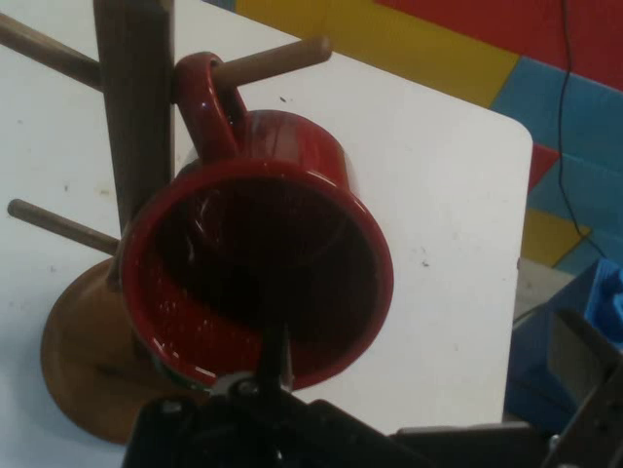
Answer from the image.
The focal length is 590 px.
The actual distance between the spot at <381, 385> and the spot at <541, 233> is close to 94 cm.
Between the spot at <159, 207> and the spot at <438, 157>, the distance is 47 cm.
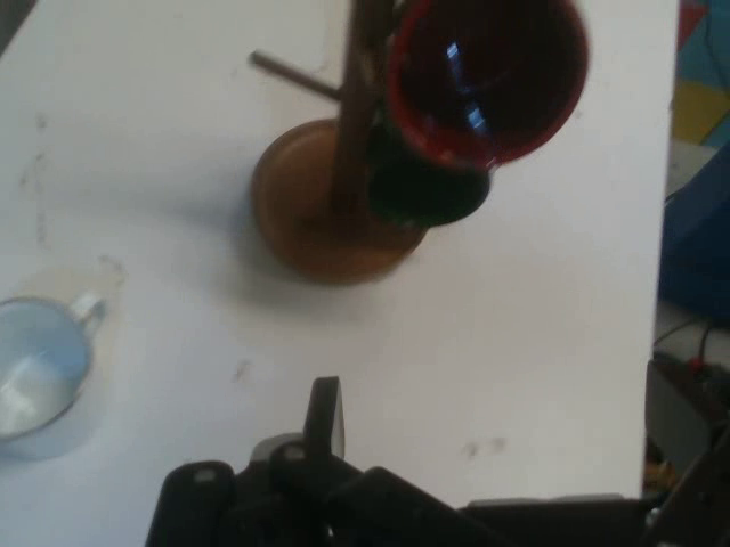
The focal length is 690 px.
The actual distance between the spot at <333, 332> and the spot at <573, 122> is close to 31 cm.
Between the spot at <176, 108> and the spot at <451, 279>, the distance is 27 cm.
